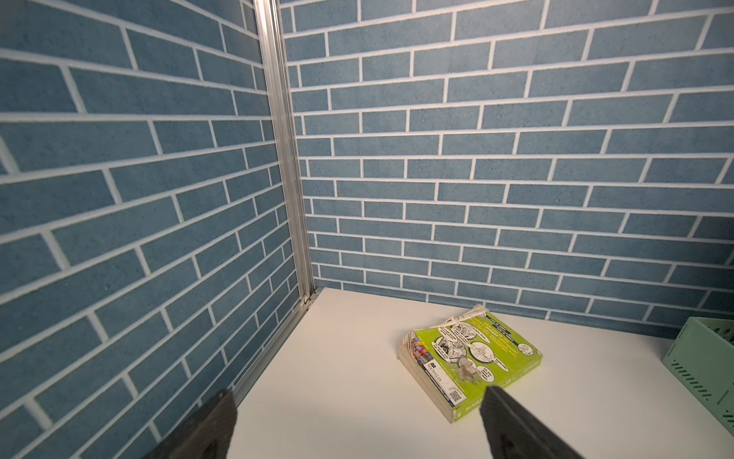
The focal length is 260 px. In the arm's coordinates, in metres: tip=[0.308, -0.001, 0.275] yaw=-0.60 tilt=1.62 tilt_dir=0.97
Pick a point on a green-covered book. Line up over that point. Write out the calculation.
Green-covered book: pixel (472, 364)
Going straight down, the gripper lands: below the picture
Gap right in the picture ≈ 0.169 m
Gap up in the picture ≈ 0.219 m
Picture right, in the arm's axes = (cos(yaw), sin(yaw)) = (cos(-0.60), sin(-0.60)) = (0.825, -0.565)
Picture up, in the arm's axes = (-sin(yaw), cos(yaw)) = (0.565, 0.825)
Move = gap right × picture right + gap up × picture up = 0.169 × (0.825, -0.565) + 0.219 × (0.565, 0.825) = (0.263, 0.085) m
Goal = tip + move = (0.308, -0.001) + (0.263, 0.085) = (0.571, 0.084) m
Length of the move = √(0.263² + 0.085²) = 0.276 m
Lined up before moving (within 0.02 m)? 0.276 ≥ 0.02, so no
